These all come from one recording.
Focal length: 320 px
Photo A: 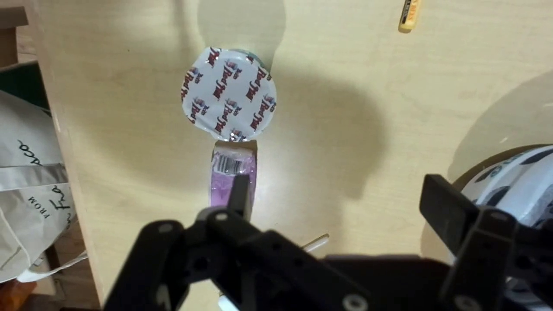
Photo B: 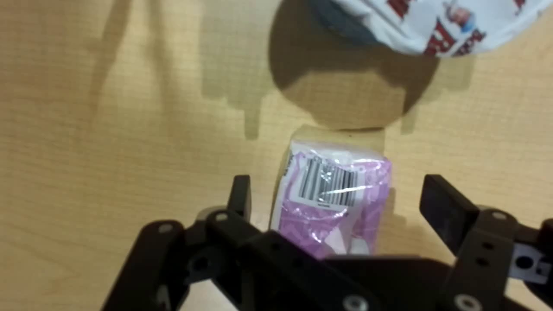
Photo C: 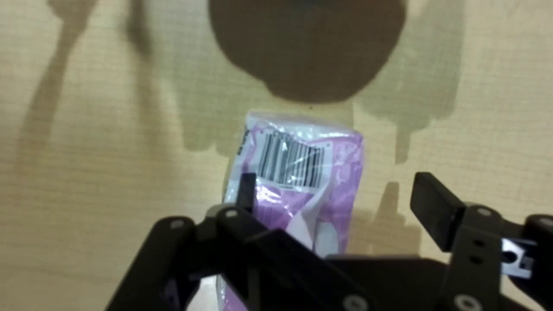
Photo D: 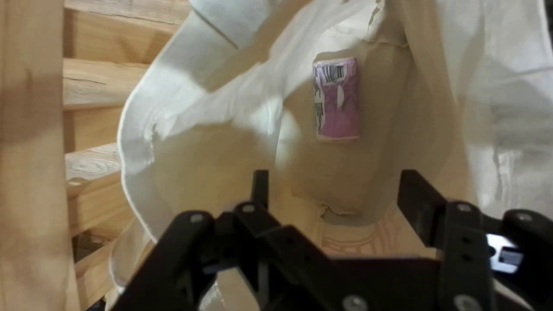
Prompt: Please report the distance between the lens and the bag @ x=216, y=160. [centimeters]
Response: About 27.0 centimetres.

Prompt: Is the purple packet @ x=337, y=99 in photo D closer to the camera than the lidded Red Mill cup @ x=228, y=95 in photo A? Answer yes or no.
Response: No.

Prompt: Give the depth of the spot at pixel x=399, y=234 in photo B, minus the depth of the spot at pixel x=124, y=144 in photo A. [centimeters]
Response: -22.7 centimetres.

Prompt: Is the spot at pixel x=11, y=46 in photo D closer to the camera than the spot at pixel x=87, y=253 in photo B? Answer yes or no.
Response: Yes.

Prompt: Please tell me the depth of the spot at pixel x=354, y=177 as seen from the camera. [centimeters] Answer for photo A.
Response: About 46.6 centimetres.

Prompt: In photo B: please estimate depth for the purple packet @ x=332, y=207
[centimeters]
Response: About 18.2 centimetres.

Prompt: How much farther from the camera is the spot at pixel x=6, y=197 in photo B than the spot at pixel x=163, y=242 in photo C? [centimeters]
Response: 9.6 centimetres.

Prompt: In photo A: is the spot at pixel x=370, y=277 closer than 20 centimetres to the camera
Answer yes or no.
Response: Yes.

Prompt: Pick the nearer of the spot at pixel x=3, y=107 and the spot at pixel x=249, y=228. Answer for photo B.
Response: The spot at pixel x=249, y=228.

